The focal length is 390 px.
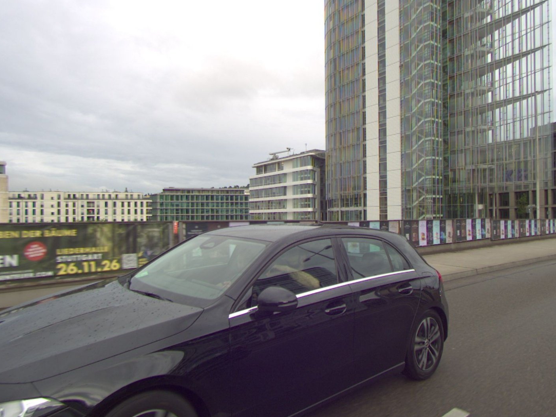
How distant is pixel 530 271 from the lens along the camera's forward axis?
10.6 m

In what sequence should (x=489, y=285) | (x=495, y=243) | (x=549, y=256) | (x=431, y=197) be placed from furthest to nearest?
(x=431, y=197)
(x=495, y=243)
(x=549, y=256)
(x=489, y=285)

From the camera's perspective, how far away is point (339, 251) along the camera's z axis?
498 cm

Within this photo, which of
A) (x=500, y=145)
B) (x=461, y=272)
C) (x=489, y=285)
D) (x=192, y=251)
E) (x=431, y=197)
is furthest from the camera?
(x=500, y=145)

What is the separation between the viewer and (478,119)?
75.9 metres

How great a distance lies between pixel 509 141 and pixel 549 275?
72.1m

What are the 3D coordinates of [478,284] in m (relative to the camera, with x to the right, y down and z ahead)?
(4.35, 1.59, 8.61)

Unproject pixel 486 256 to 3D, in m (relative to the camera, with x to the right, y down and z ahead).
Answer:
(6.99, 1.53, 13.27)

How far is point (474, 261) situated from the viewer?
1155 cm

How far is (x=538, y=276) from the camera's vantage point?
32.0ft

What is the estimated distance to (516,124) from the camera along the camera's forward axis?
70426mm

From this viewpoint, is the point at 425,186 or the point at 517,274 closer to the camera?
the point at 517,274

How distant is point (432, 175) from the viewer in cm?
7667

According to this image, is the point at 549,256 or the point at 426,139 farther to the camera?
the point at 426,139

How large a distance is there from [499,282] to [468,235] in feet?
25.0

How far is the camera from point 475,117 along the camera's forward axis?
75991mm

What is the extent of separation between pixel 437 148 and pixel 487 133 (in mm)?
10987

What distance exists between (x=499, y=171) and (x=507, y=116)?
10590 millimetres

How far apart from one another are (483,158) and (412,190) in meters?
14.7

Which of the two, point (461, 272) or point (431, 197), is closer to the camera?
point (461, 272)

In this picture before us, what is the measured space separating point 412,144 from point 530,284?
75756 mm

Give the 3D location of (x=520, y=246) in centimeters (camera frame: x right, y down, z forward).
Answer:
(1030, 157, 1690)

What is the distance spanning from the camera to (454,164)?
79.8m
